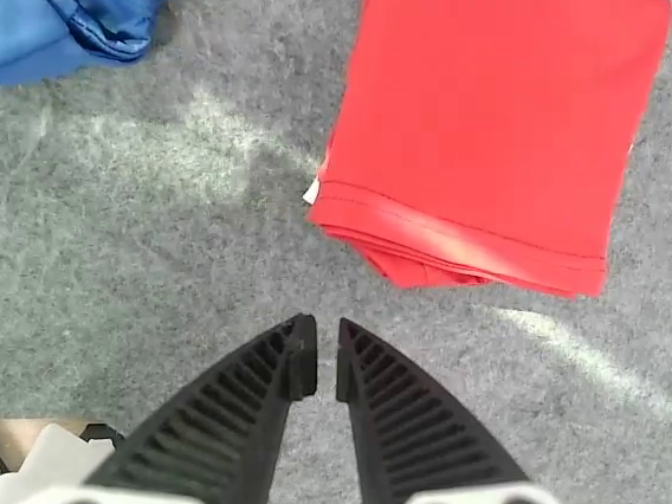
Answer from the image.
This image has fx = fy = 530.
Compute the norm of the vector from the point at (264, 185) to the folded red shirt at (492, 121). Report lengths in cm. Return JSON.
Answer: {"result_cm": 11.2}
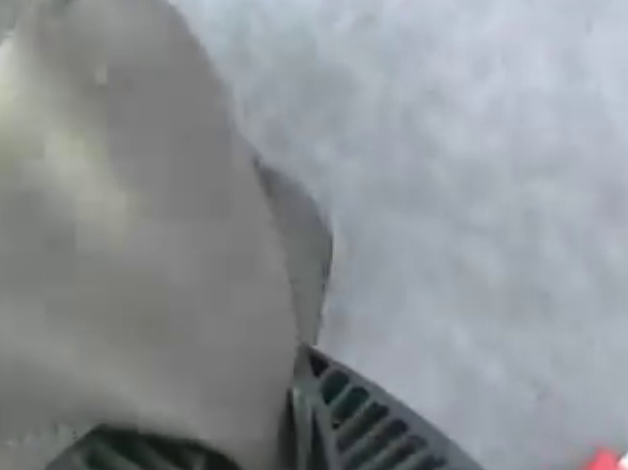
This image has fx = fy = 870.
Compute the norm of the vector from the point at (244, 8) to the point at (541, 395). Report lengths in cm. Return JSON.
Answer: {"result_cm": 18.2}
